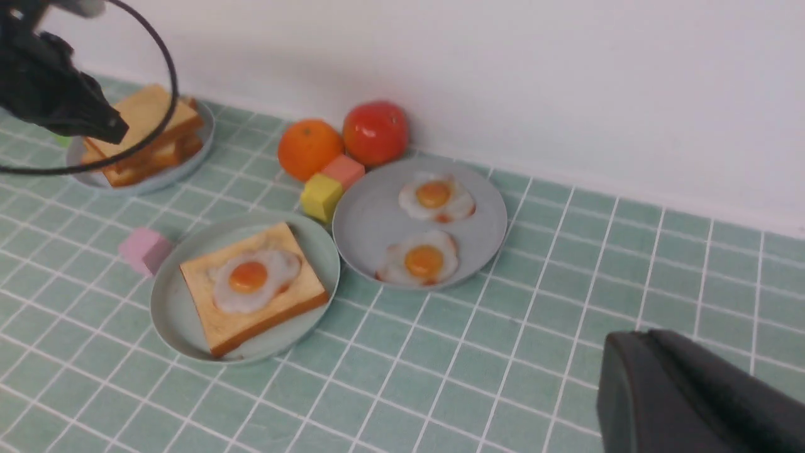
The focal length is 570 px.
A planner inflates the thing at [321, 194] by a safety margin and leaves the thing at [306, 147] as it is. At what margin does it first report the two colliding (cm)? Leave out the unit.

1

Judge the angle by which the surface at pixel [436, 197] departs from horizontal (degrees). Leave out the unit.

7

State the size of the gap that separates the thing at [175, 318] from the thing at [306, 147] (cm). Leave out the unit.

5

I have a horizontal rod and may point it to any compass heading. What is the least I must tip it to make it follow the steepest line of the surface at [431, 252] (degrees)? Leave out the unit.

8

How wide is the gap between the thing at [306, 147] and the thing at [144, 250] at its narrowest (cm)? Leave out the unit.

15

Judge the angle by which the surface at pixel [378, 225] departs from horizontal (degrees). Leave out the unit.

1

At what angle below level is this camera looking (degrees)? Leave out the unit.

47

